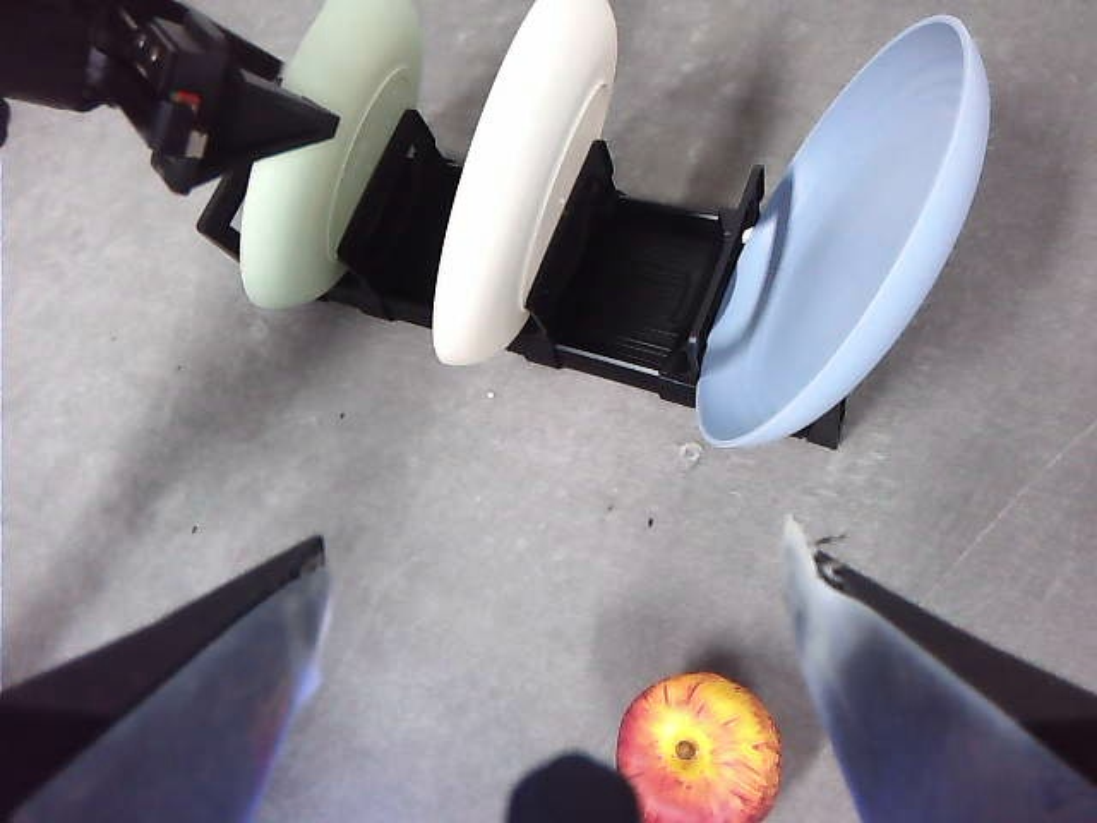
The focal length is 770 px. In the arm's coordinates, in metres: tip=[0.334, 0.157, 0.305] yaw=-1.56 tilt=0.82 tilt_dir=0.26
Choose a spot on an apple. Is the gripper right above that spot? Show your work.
Apple: at (701, 748)
Going straight down, the gripper lands at: (695, 678)
Error right in the picture: about 0.001 m
Error up in the picture: about -0.028 m
Picture right, in the arm's axes = (cos(yaw), sin(yaw)) = (cos(-1.56), sin(-1.56)) = (0.011, -1.000)
Picture up, in the arm's axes = (-sin(yaw), cos(yaw)) = (1.000, 0.011)
Move = error right * picture right + error up * picture up = 0.001 * (0.011, -1.000) + (-0.028) * (1.000, 0.011) = (-0.028, -0.001) m
New position = tip + move = (0.334, 0.157) + (-0.028, -0.001) = (0.306, 0.156) m
Length of the move = sqrt((-0.028)^2 + (-0.001)^2) = 0.028 m
Lined up (within 0.02 m)? 0.028 >= 0.02, so no
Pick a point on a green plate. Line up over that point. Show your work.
Green plate: at (328, 155)
Going straight down, the gripper lands at: (695, 678)
Error right in the picture: about -0.160 m
Error up in the picture: about 0.248 m
Picture right, in the arm's axes = (cos(yaw), sin(yaw)) = (cos(-1.56), sin(-1.56)) = (0.011, -1.000)
Picture up, in the arm's axes = (-sin(yaw), cos(yaw)) = (1.000, 0.011)
Move = error right * picture right + error up * picture up = -0.160 * (0.011, -1.000) + 0.248 * (1.000, 0.011) = (0.246, 0.163) m
New position = tip + move = (0.334, 0.157) + (0.246, 0.163) = (0.580, 0.320) m
Length of the move = sqrt(0.246^2 + 0.163^2) = 0.295 m
Lined up already (within 0.02 m)? 0.295 >= 0.02, so no
